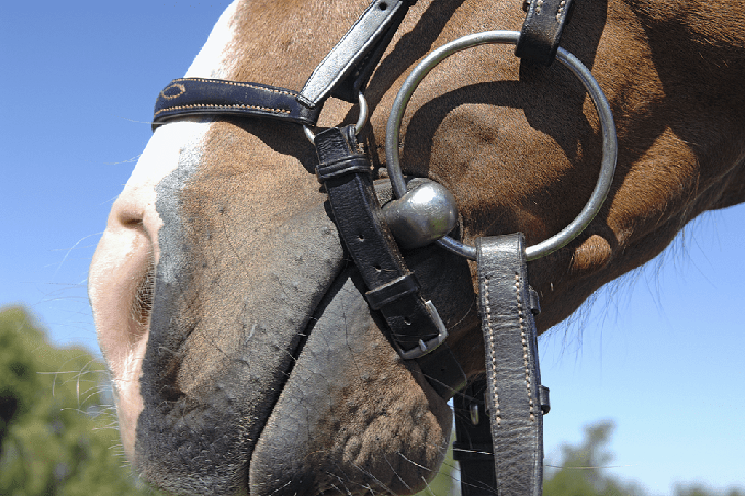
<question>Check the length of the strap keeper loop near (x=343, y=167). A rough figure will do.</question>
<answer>2 centimetres</answer>
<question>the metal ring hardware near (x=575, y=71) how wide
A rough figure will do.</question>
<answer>8 centimetres</answer>
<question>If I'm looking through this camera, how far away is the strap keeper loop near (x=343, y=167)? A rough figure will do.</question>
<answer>26 centimetres</answer>
